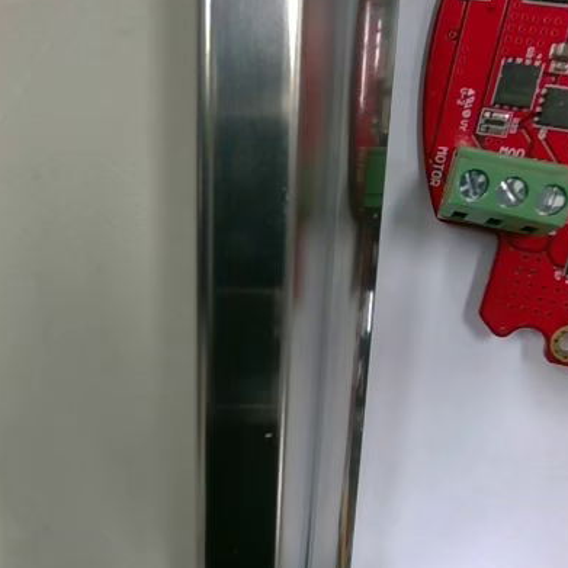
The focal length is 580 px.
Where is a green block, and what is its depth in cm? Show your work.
Pixel: (474, 188)
Edges: (502, 230), (516, 158)
Span in the image = √((516 − 502)² + (230 − 158)²) = 73 px
True span ≈ 1.1 cm
Depth = focal length × true span / span in the image = 580 × 1.1 / 73 = 8.7 cm
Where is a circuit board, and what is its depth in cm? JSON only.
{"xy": [517, 93], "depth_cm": 8.2}
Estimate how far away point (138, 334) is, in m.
0.104
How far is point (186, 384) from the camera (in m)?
0.106
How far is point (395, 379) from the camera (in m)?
0.101
